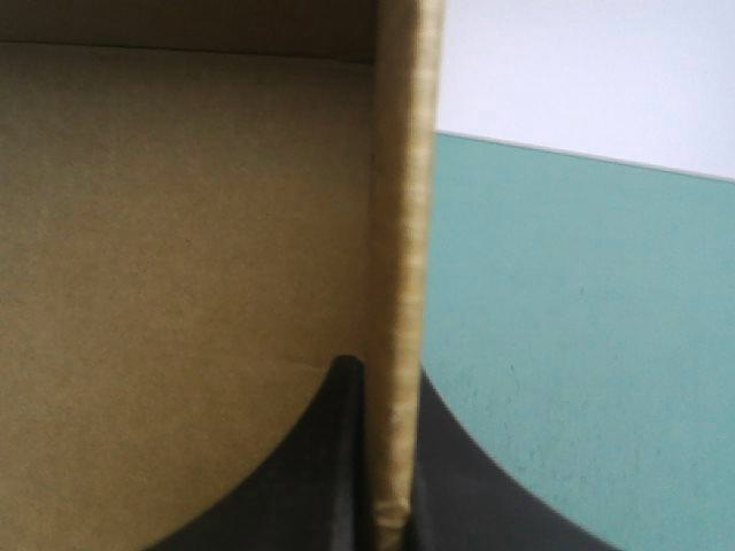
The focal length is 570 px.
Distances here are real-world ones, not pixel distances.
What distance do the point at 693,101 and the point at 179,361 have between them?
0.537 metres

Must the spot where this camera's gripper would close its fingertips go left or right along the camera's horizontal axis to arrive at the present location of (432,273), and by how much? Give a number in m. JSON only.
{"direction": "right", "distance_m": 0.050}

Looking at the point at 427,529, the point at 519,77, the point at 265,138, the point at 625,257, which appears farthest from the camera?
the point at 519,77

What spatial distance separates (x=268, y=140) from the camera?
0.572 feet

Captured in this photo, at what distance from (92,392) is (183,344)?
0.033 meters

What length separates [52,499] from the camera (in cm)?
18.3

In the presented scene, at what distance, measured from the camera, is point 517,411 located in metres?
0.392

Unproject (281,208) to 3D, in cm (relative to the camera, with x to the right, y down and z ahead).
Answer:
(-2.6, -1.2, 17.5)

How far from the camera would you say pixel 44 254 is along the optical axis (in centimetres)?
17.9

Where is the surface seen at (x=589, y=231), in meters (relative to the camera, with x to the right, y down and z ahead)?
(0.182, -0.014, 0.466)

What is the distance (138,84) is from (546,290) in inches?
13.61

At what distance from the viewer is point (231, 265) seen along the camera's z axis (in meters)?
0.176

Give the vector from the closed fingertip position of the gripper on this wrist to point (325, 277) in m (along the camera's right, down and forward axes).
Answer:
(-0.014, -0.023, 0.054)

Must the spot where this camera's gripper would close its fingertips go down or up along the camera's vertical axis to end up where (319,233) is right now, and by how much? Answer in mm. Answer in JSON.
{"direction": "up", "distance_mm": 37}

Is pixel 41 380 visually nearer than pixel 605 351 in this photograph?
Yes

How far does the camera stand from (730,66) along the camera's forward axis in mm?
556

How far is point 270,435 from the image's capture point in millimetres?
180

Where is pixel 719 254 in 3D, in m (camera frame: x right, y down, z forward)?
(0.281, 0.004, 0.457)

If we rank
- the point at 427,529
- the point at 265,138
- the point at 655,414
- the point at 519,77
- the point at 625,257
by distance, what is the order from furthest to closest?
1. the point at 519,77
2. the point at 625,257
3. the point at 655,414
4. the point at 265,138
5. the point at 427,529

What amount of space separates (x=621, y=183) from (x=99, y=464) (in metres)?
0.452

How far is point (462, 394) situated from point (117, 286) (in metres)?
0.277

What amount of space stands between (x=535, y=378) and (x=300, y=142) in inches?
11.65

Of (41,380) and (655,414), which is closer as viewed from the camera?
(41,380)

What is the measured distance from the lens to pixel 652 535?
35.5 cm

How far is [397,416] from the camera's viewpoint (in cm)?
7.2

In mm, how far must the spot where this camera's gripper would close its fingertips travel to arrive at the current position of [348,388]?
22
